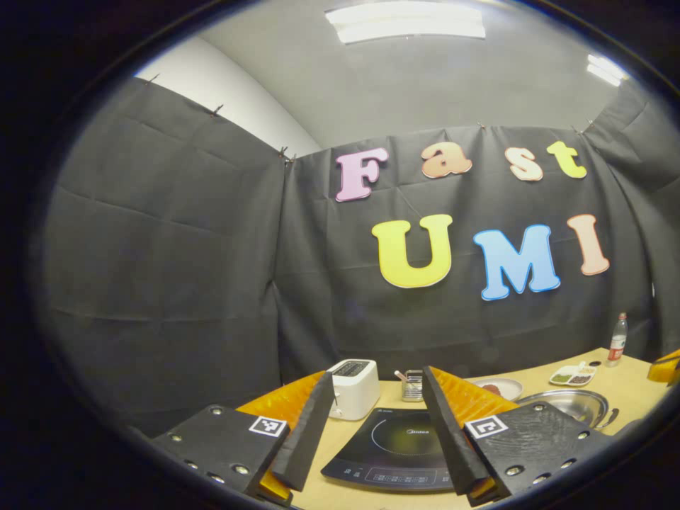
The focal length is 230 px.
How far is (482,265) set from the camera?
80.5 cm

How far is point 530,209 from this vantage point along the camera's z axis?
75.3 centimetres

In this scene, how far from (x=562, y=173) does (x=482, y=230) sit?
692mm

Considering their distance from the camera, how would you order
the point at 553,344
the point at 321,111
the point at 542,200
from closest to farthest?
the point at 553,344 < the point at 542,200 < the point at 321,111

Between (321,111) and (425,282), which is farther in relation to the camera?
(321,111)

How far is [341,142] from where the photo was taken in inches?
107.45

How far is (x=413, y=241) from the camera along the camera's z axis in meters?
0.95

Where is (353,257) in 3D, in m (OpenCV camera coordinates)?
(0.059, 0.013, 1.039)

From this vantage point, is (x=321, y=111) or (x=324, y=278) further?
(x=321, y=111)

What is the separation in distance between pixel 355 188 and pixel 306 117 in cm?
193.0

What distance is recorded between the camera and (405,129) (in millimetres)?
2301

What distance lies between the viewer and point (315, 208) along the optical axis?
1218 millimetres

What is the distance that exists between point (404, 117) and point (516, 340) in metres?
2.69

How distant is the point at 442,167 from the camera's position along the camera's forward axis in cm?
99.2

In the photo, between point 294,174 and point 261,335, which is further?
point 294,174

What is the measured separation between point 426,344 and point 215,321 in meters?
0.87

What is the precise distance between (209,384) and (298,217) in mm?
1031

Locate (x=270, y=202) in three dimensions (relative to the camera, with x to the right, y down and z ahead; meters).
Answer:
(-0.412, -0.342, 1.259)

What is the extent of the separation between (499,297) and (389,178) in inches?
33.13

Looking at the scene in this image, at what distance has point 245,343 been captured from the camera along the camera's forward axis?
2.818ft

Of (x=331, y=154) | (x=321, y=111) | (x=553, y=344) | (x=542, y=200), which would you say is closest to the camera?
(x=553, y=344)

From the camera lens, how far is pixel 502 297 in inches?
29.09

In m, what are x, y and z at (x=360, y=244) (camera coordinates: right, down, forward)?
(0.095, -0.054, 1.043)
